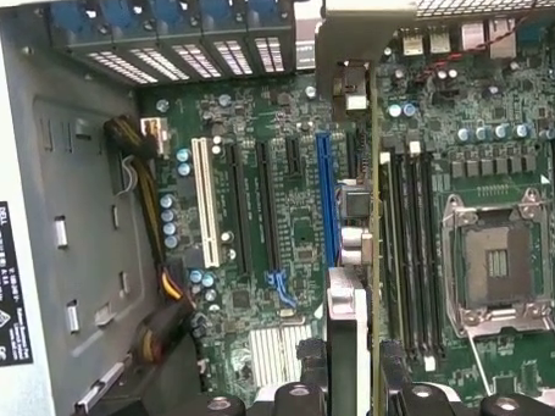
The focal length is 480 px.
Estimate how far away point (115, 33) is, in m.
0.213
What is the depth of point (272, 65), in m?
0.295
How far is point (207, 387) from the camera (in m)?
0.341
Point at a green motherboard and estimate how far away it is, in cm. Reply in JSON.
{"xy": [486, 122], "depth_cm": 33.3}
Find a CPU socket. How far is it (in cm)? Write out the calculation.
Position in the image: (497, 255)
Edge pixels: (492, 206), (503, 329)
Size in pixels = sqrt((503 - 492)**2 + (329 - 206)**2) = 123 px
True size ~ 8.6 cm
Distance from the camera = focal length * true size / size in pixels = 480 * 8.6 / 123 = 33.6 cm
